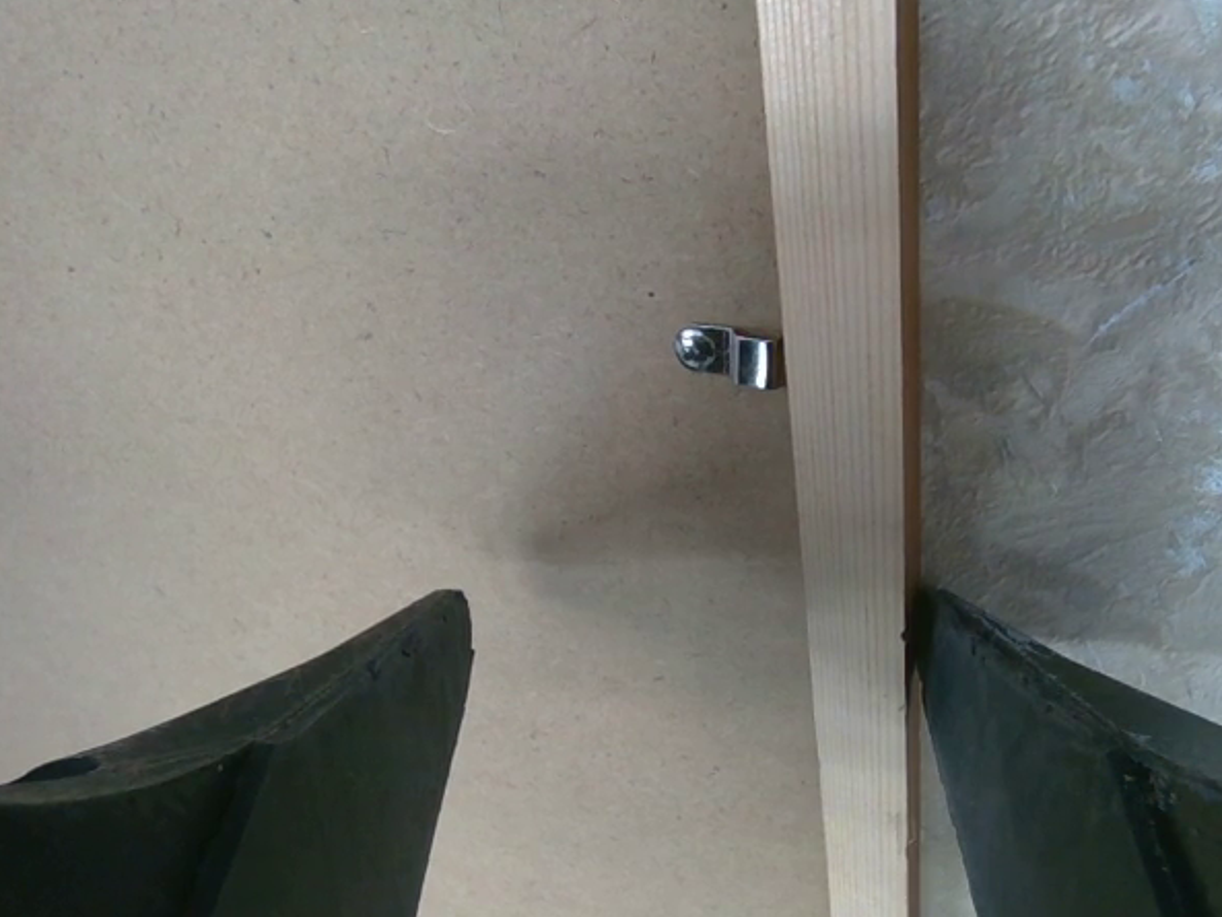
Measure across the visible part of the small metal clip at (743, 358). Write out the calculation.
Real span ≈ 1.7 cm
Edges: (675, 342), (783, 368)
Span in pixels = sqrt((783 - 675)^2 + (368 - 342)^2) = 111 px
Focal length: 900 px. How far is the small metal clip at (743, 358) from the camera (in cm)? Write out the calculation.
Distance from the camera = focal length * real span / span in pixels = 900 * 1.7 / 111 = 13.8 cm
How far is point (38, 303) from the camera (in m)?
0.170
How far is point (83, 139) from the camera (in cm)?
14.7
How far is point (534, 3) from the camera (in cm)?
11.7
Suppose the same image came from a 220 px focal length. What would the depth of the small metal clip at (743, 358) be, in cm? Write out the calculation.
Distance from the camera = focal length * real span / span in pixels = 220 * 1.7 / 111 = 3.4 cm
